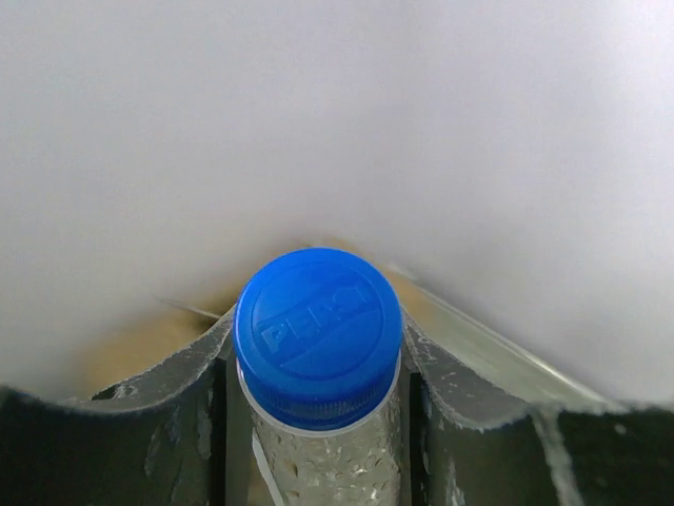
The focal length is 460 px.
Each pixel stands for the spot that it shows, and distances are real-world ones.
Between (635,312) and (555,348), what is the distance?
17.1 centimetres

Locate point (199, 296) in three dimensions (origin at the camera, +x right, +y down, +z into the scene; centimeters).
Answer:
(-19.2, 6.1, 64.2)

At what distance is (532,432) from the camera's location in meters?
0.036

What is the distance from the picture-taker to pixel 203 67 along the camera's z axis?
57.3cm

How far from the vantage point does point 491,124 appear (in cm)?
72.7

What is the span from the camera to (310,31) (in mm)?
655

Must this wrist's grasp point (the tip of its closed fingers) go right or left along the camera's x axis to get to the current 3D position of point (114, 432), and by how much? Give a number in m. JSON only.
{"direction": "left", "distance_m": 0.020}

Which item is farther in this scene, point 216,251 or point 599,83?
point 216,251

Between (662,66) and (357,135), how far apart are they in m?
0.453

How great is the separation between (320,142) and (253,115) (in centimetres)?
14.5

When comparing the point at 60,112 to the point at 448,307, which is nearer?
the point at 60,112

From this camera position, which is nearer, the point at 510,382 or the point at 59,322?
the point at 59,322

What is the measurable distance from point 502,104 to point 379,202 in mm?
320

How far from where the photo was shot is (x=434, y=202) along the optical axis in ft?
2.913

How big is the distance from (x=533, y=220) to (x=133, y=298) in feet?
2.068

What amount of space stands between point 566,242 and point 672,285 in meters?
0.154

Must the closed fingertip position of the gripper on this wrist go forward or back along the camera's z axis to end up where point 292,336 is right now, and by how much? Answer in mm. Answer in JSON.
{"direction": "back", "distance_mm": 57}

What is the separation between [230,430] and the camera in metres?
0.088

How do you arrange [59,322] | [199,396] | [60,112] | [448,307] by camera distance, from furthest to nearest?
1. [448,307]
2. [59,322]
3. [60,112]
4. [199,396]

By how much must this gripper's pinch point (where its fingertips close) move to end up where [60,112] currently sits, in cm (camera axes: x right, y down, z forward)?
(-29.2, -16.8, 33.8)

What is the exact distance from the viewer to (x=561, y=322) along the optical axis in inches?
30.95

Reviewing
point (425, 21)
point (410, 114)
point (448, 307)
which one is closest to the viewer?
point (425, 21)

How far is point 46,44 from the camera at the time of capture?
45.5 cm

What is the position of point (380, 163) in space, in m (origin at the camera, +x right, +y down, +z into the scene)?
(0.086, -0.174, 0.891)

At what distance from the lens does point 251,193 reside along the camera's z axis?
0.706 m

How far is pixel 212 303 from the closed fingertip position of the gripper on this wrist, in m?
0.512

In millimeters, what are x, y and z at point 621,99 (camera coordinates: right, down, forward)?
(370, -199, 576)
